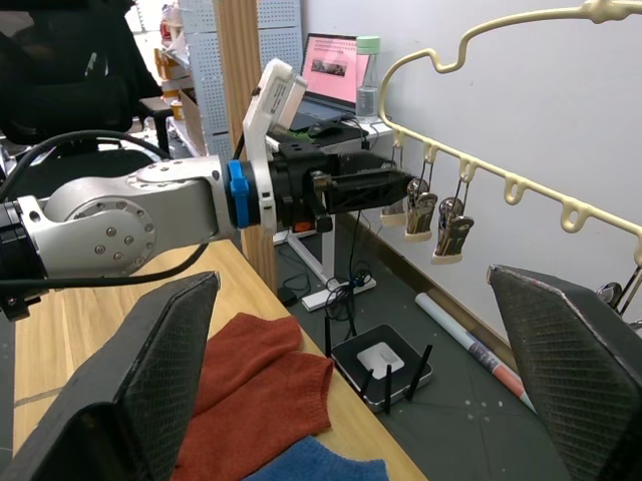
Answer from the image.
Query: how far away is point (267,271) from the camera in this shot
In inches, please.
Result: I'd estimate 26 in.
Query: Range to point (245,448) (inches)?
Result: Maybe 14 in.
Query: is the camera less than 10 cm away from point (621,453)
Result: yes
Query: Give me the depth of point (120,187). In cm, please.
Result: I'd say 24 cm.
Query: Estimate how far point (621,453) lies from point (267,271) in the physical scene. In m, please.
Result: I'd say 0.61 m.
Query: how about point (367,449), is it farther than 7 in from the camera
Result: yes
